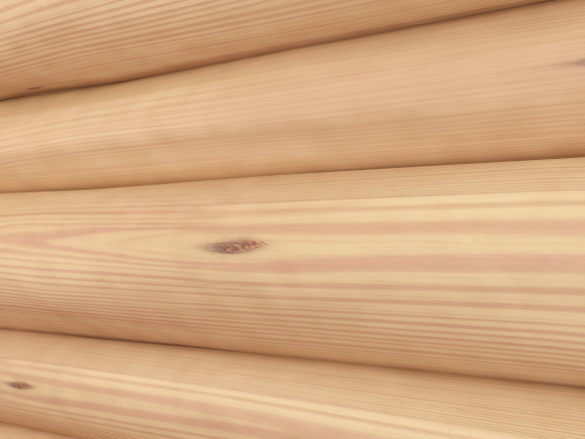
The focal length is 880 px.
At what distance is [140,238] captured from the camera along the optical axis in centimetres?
227

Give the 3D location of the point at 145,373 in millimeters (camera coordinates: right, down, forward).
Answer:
(-389, 409, 2305)

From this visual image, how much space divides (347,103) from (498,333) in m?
0.63

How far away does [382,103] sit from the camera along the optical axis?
1956 mm

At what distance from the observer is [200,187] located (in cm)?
228

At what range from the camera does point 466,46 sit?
186 centimetres

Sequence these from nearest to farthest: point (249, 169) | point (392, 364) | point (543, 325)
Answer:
point (543, 325) < point (392, 364) < point (249, 169)

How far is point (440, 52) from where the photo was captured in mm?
1897

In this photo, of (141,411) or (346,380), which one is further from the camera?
(141,411)

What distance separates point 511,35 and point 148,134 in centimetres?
103

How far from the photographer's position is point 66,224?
246 centimetres

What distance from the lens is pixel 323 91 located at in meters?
2.06

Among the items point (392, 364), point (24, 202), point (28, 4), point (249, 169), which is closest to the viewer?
point (392, 364)

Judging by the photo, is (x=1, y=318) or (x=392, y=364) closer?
(x=392, y=364)

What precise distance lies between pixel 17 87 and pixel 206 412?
4.39 feet

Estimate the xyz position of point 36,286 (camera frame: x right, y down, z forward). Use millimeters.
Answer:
(-744, 195, 2512)

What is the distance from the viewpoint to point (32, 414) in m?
2.59

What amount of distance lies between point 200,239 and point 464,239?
69 cm

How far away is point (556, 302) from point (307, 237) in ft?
1.83

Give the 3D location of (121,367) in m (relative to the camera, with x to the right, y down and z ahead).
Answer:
(-0.47, 0.40, 2.37)

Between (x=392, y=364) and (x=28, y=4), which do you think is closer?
(x=392, y=364)

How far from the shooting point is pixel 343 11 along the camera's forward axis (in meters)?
2.00

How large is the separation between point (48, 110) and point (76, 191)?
0.31 metres
